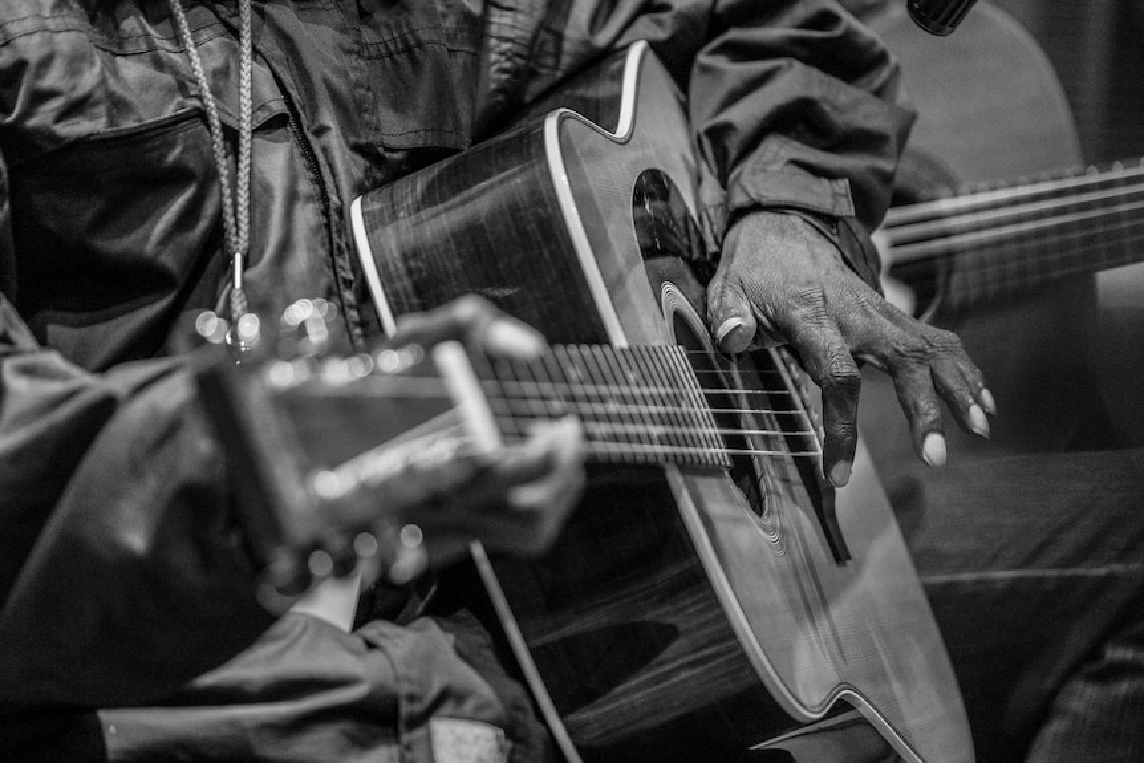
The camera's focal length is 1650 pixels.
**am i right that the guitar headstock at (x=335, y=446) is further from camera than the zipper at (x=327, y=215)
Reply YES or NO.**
NO

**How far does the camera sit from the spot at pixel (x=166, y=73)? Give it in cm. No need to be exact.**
I'd say 82 centimeters.

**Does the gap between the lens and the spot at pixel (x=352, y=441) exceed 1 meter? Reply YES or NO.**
NO

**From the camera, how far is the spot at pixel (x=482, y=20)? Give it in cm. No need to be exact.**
Estimated at 93 centimeters.

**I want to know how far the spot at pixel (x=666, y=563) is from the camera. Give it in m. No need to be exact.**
Around 0.77 meters.

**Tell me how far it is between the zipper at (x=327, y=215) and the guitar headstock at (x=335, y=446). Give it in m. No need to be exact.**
Best guess: 0.29 meters.

